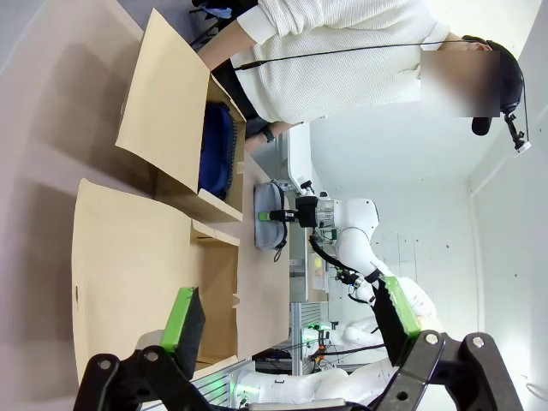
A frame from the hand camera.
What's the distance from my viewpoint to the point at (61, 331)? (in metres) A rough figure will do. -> 0.29
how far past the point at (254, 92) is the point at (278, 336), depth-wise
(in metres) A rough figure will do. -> 0.20
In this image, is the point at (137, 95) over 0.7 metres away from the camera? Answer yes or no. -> No.
